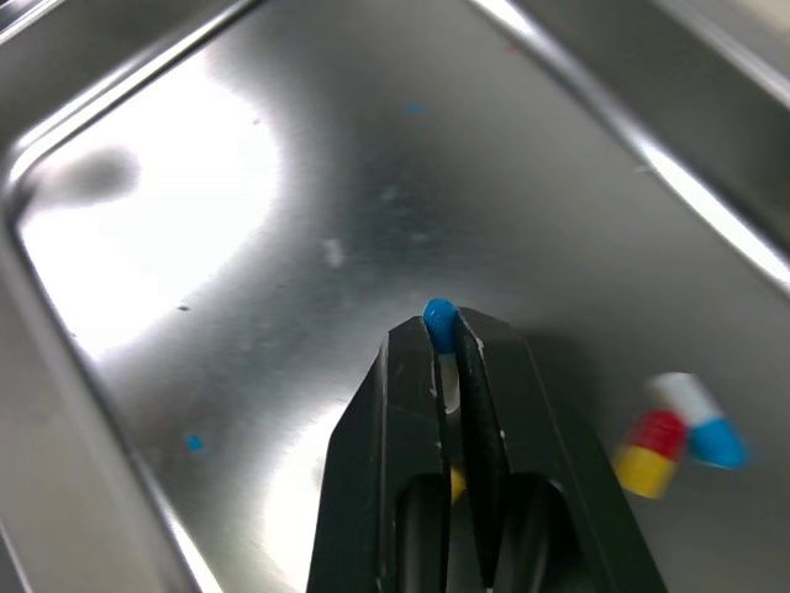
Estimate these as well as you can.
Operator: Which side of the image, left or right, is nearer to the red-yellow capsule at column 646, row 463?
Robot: right
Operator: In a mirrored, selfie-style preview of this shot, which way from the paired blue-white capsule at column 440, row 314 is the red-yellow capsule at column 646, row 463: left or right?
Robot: left
